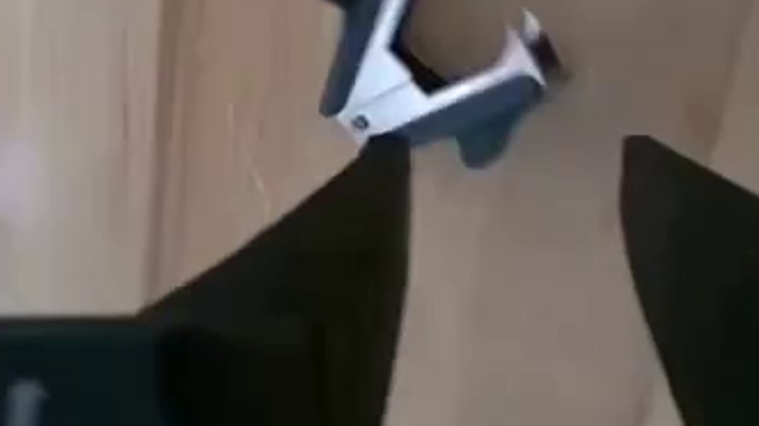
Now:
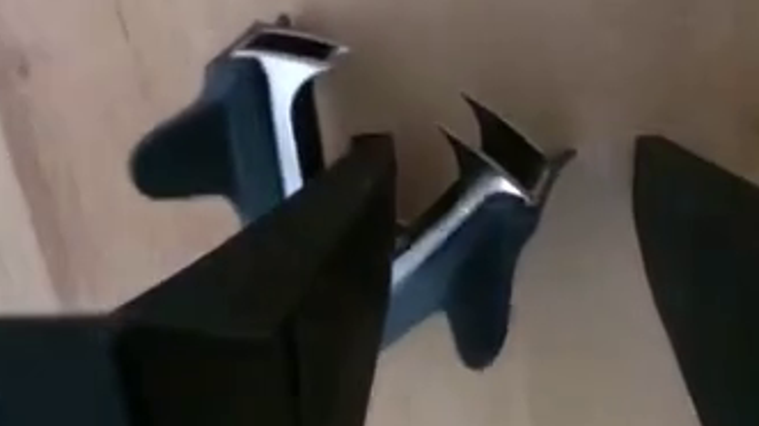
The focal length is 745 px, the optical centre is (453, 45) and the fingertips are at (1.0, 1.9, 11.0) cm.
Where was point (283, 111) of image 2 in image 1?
out of view
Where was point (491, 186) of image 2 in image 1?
[526, 63]
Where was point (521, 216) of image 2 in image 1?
[533, 99]
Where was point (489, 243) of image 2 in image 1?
[503, 115]
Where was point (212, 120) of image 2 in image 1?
out of view
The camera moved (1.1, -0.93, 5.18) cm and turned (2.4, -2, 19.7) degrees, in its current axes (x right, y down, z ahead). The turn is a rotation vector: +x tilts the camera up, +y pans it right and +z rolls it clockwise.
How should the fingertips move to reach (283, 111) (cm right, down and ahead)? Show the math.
In image 1: out of view, so can't triangulate
Depth ≈ 10.1 cm
Right of the camera = (x - centre x) × depth / focal length = (283 - 453) × 10.1 / 745 = -2.3 cm
Down from the camera = (y - centre y) × depth / focal length = (111 - 45) × 10.1 / 745 = 0.9 cm
Offset = (right, down, depth) - fingertips = (-2.3, 0.9, 10.1) - (1.0, 1.9, 11.0) = (-3.3, -1.0, -0.9) cm
Between the fingers? maybe
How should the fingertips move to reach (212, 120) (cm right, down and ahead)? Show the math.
In image 1: out of view, so can't triangulate
Depth ≈ 10.3 cm
Right of the camera = (x - centre x) × depth / focal length = (212 - 453) × 10.3 / 745 = -3.3 cm
Down from the camera = (y - centre y) × depth / focal length = (120 - 45) × 10.3 / 745 = 1.0 cm
Offset = (right, down, depth) - fingertips = (-3.3, 1.0, 10.3) - (1.0, 1.9, 11.0) = (-4.3, -0.9, -0.7) cm
Between the fingers? maybe
